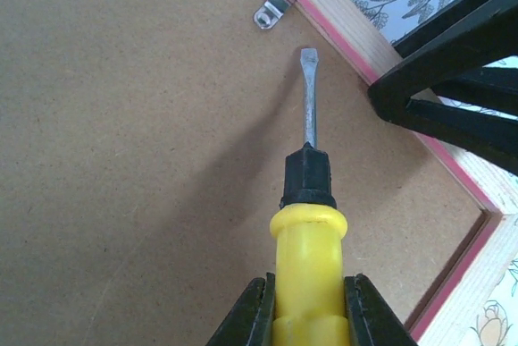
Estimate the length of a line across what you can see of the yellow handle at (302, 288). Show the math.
Physical span ~ 1.4 cm
Edge pixels: (276, 288), (342, 288)
Span in pixels = 342 - 276 = 66 px
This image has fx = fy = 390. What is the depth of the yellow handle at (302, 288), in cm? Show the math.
Distance = focal length * physical span / span in pixels = 390 * 1.4 / 66 = 8.3 cm
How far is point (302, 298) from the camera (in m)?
0.079
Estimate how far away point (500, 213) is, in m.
0.160
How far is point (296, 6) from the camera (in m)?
0.146
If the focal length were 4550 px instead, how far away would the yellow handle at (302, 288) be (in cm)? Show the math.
Distance = focal length * physical span / span in pixels = 4550 * 1.4 / 66 = 96.5 cm
